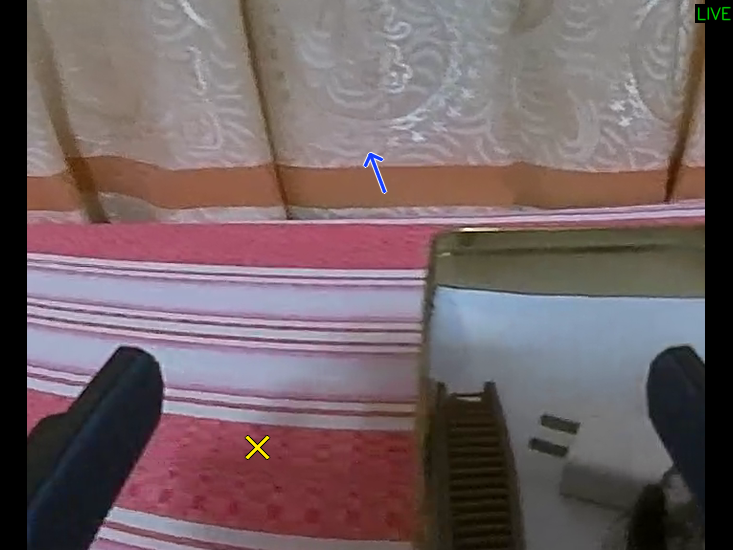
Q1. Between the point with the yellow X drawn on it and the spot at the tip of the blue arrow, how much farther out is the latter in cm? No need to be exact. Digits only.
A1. 14

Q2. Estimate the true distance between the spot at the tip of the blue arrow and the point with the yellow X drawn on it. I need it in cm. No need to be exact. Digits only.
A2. 21

